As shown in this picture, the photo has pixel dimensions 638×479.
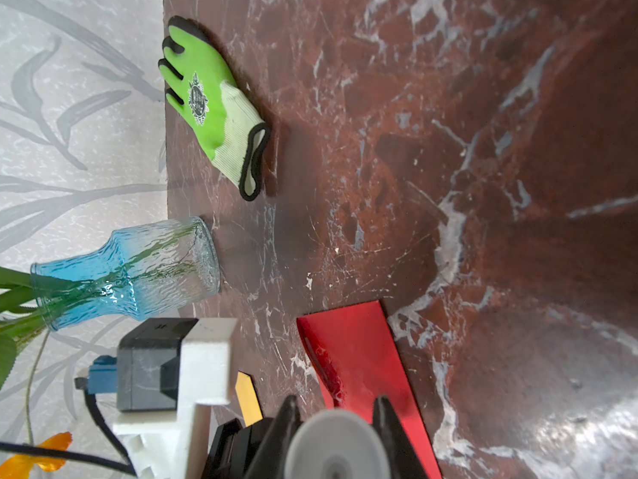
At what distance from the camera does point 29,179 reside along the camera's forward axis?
1.704 feet

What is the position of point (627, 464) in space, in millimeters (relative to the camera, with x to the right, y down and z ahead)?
(110, 74, 96)

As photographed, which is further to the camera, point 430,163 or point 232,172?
point 232,172

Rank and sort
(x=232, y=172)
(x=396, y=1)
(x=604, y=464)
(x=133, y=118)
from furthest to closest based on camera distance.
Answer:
(x=133, y=118)
(x=232, y=172)
(x=396, y=1)
(x=604, y=464)

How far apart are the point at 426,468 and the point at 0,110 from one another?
25.42 inches

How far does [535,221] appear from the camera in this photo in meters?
0.10

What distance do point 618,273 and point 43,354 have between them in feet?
3.52

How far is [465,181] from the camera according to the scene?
0.400 ft

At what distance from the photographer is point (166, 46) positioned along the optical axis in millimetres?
340

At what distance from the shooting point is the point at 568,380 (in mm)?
106

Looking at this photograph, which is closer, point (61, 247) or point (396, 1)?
point (396, 1)

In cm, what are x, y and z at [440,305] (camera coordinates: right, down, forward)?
(6.3, 3.2, 14.5)

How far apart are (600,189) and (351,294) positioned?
14.2 cm

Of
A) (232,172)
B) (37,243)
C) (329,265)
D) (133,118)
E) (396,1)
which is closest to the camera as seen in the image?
(396,1)

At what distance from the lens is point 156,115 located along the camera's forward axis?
0.53m

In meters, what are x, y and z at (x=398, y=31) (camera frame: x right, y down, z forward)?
(0.037, -0.090, 0.133)

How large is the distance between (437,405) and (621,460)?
3.00 inches

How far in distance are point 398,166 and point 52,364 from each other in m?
0.99

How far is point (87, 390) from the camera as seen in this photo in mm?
147

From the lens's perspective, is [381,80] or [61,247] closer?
[381,80]

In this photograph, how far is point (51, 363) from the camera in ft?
2.49

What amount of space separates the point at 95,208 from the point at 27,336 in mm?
339

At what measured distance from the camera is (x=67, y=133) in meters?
0.49
